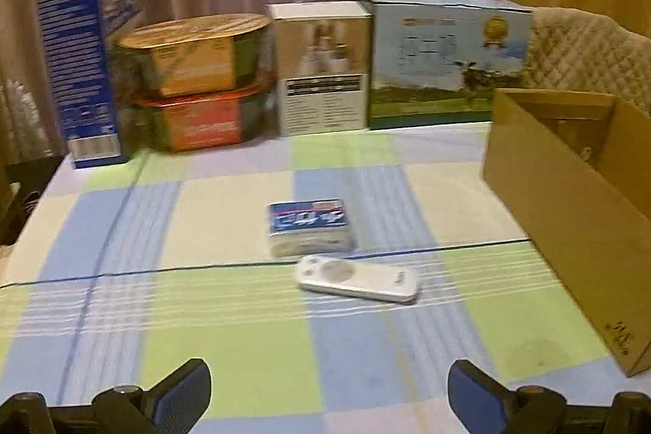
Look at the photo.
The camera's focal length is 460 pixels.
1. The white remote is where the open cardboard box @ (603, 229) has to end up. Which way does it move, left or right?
left
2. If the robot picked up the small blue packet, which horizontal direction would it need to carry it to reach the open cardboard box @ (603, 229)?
right
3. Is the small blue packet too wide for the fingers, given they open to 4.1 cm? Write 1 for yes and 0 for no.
1
